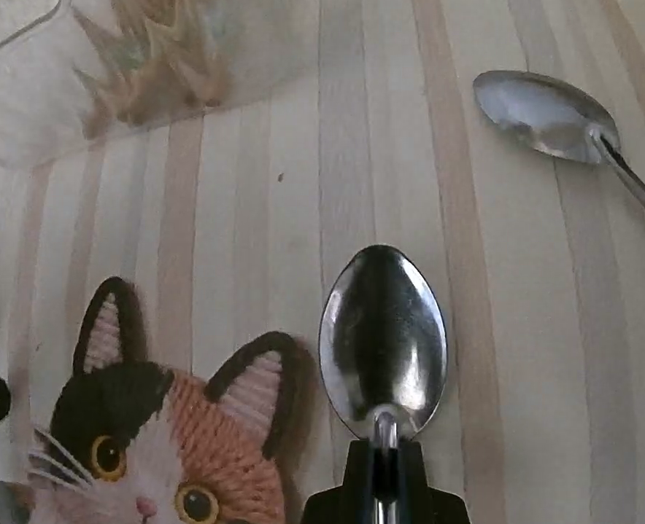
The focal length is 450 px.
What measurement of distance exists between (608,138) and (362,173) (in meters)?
0.082

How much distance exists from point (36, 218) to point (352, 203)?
13.2 centimetres

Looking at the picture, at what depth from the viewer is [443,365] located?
11.2cm

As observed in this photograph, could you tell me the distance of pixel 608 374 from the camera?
0.105 metres

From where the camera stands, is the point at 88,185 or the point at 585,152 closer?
the point at 585,152

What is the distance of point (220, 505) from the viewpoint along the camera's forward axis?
0.380 ft

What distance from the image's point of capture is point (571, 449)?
0.102 m

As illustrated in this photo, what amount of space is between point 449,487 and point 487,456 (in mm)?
13

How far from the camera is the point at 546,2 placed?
143 mm

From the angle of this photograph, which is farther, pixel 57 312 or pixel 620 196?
pixel 57 312

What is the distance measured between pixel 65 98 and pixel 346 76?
13.3 cm

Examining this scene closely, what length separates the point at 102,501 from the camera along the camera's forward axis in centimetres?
12.3

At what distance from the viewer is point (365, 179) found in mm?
134

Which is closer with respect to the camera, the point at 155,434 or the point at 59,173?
the point at 155,434

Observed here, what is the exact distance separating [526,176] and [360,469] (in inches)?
3.78

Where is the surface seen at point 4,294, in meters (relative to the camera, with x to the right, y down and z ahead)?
(-0.135, 0.007, 0.156)

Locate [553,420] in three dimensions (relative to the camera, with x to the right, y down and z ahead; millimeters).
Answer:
(62, 42, 105)

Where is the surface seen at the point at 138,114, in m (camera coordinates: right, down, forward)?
(-0.073, -0.060, 0.161)

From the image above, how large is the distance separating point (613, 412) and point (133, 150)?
18.3cm

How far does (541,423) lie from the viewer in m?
0.106

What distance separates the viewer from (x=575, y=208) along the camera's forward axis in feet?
0.392
